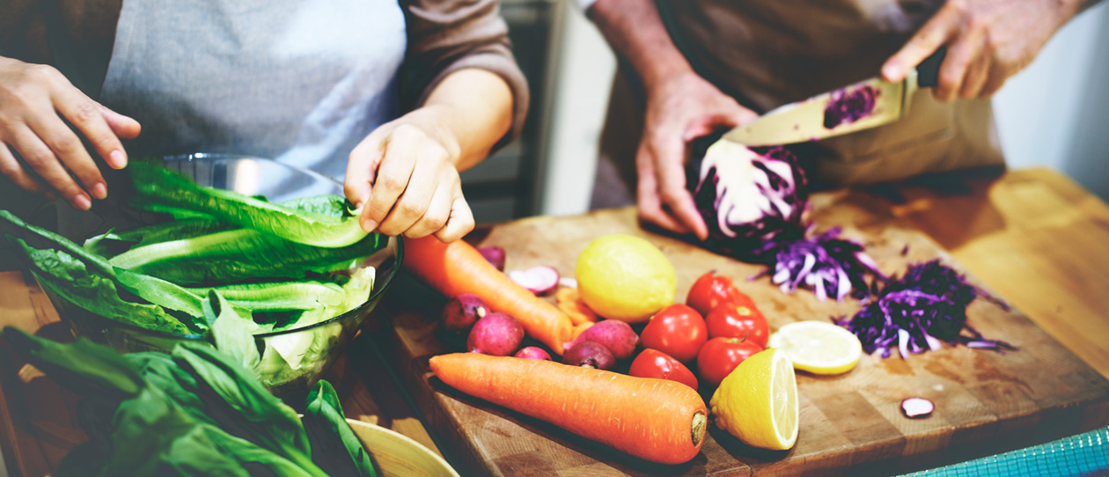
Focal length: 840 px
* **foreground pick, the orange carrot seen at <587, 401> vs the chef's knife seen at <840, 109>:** The orange carrot
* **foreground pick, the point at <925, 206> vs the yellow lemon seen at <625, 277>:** The yellow lemon seen at <625, 277>
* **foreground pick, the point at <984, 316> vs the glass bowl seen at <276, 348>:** The glass bowl seen at <276, 348>
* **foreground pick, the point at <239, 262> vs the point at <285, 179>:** The point at <239, 262>
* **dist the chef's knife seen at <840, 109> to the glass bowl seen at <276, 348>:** 567 millimeters
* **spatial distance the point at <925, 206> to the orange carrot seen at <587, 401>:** 582 millimeters
